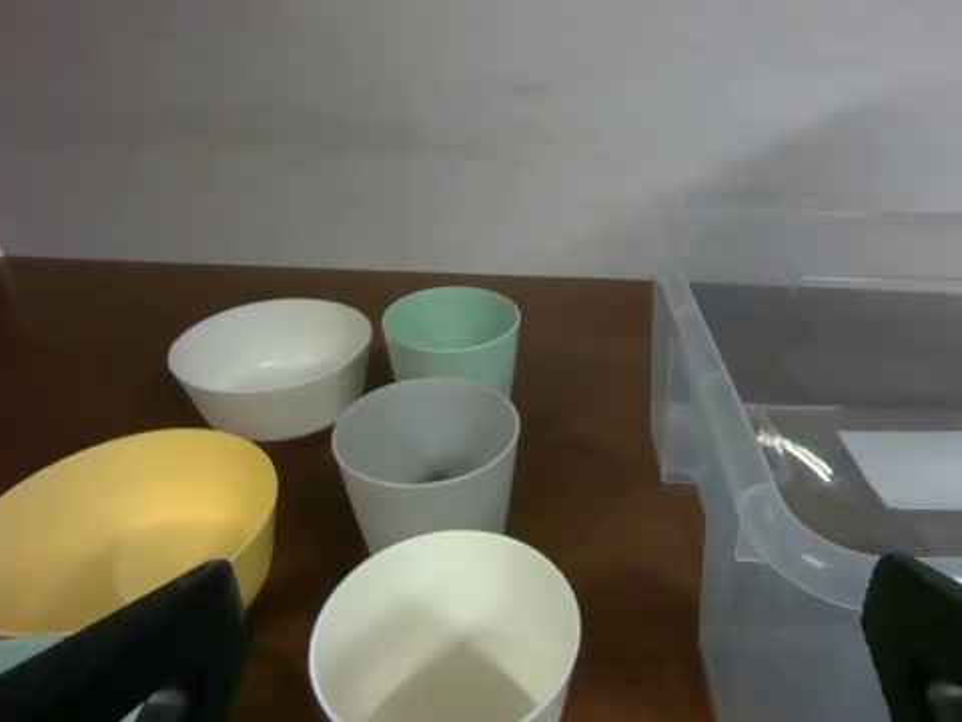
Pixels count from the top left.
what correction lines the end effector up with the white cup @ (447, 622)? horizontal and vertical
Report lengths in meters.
0.041 m left, 0.113 m down
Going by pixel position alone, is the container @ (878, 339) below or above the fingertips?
above
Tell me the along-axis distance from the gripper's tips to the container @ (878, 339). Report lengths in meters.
0.309 m
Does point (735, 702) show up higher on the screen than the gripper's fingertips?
no
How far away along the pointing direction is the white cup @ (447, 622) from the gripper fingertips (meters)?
0.096 m
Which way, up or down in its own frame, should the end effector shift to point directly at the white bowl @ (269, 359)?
down
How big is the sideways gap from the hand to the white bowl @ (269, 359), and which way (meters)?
0.205 m left
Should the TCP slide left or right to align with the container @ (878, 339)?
right
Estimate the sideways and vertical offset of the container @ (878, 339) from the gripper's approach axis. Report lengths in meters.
0.201 m right, 0.098 m down
